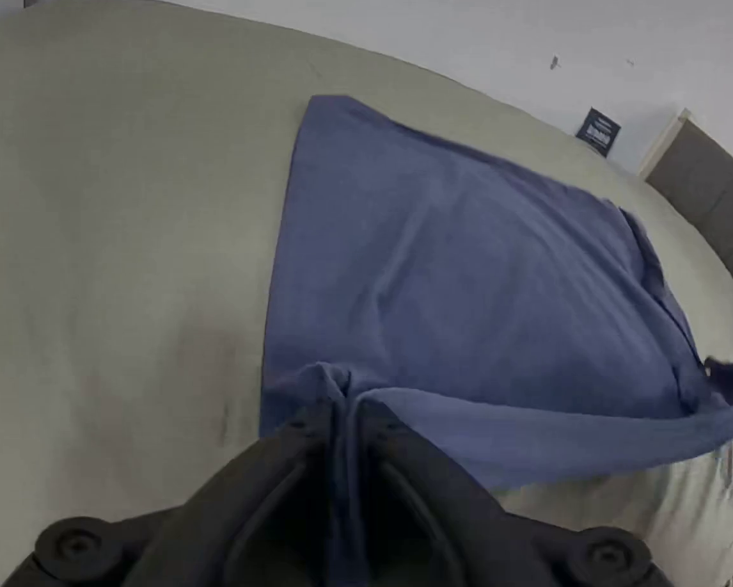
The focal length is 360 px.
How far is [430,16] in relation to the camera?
0.769 m

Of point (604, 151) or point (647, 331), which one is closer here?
point (647, 331)

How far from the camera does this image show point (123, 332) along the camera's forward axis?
175 millimetres

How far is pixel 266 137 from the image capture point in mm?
337

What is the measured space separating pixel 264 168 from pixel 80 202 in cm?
16.2

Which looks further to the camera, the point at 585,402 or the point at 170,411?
the point at 585,402

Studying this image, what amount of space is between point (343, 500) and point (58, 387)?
162 millimetres

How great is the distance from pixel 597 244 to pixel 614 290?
2.82 inches

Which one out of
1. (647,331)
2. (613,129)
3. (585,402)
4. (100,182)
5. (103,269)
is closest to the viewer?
(103,269)

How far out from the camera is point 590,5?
27.67 inches

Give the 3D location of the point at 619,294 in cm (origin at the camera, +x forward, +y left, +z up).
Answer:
(36.9, -30.1, -0.8)

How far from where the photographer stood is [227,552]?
0.168 feet

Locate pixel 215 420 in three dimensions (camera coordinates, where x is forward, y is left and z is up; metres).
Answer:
(0.171, 0.076, -0.067)

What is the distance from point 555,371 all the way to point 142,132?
0.422 metres

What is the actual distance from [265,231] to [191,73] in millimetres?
315

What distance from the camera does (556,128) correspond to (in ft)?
3.055

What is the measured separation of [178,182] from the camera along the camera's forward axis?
10.10 inches

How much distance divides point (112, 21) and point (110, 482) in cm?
79.2

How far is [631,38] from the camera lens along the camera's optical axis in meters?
0.760

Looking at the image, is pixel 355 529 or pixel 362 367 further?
pixel 362 367

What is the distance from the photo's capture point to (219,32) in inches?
21.45

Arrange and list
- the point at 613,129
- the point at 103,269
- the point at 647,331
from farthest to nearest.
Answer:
the point at 613,129 > the point at 647,331 > the point at 103,269

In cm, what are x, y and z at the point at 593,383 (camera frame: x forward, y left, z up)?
(27.1, -19.4, -8.1)
